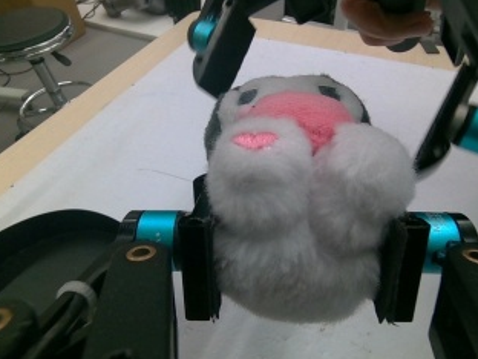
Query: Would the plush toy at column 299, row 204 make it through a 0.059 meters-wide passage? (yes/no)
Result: yes
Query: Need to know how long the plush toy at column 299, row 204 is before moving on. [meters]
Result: 0.066 meters
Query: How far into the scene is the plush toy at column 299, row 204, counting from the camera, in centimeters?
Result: 6.7 centimeters
